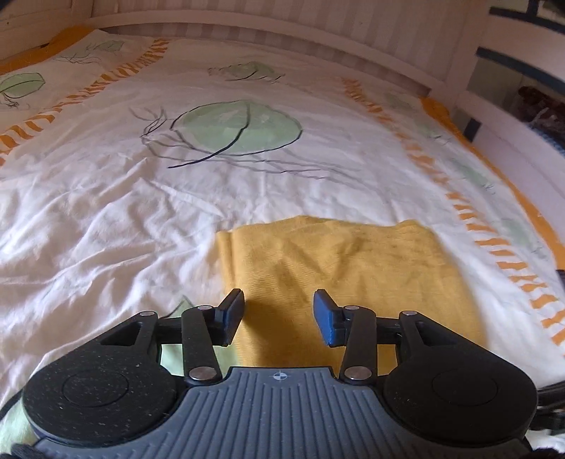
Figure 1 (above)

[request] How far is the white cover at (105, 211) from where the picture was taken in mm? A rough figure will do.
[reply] 214 millimeters
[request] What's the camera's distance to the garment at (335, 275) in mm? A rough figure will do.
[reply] 190 millimeters
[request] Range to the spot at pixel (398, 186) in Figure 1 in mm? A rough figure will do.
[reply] 394 millimeters
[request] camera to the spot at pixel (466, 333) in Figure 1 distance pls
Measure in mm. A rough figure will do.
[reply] 160 millimeters
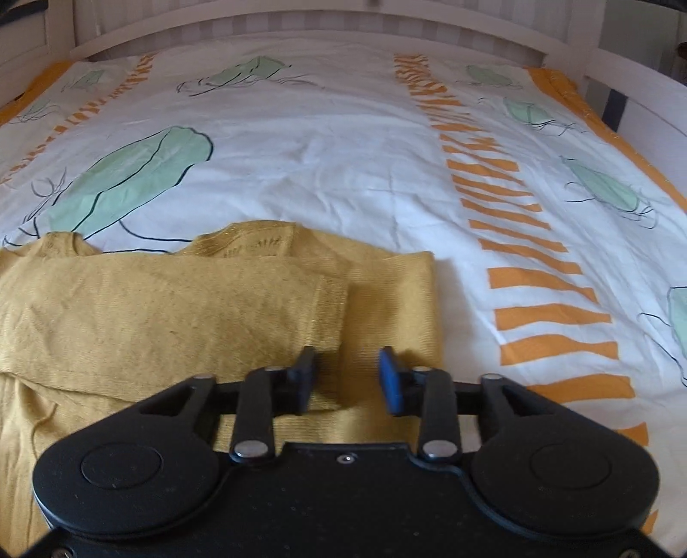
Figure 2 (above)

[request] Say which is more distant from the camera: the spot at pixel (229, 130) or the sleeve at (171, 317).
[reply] the spot at pixel (229, 130)
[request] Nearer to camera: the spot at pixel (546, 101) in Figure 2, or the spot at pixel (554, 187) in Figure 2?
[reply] the spot at pixel (554, 187) in Figure 2
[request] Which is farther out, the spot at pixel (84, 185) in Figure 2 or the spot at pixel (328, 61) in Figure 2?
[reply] the spot at pixel (328, 61) in Figure 2
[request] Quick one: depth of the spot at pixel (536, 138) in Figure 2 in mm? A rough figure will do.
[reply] 415 millimeters
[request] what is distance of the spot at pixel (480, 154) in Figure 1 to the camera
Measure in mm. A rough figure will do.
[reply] 724 millimeters
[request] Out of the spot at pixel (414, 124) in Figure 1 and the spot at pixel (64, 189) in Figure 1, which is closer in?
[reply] the spot at pixel (64, 189) in Figure 1
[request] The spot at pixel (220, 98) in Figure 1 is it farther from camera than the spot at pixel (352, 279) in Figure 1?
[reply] yes
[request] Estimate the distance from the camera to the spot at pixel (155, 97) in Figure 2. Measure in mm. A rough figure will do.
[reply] 536 millimeters
